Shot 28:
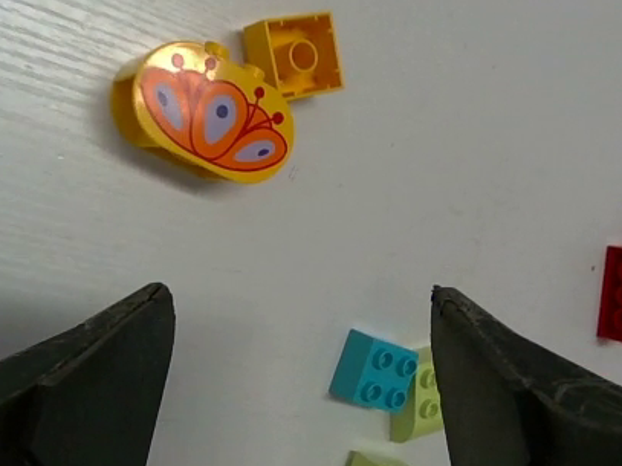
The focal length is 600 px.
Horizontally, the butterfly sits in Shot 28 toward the left.
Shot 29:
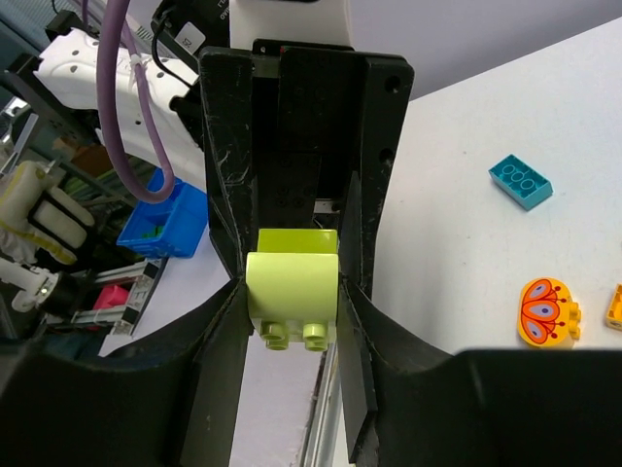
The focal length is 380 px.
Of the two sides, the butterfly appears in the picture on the right.
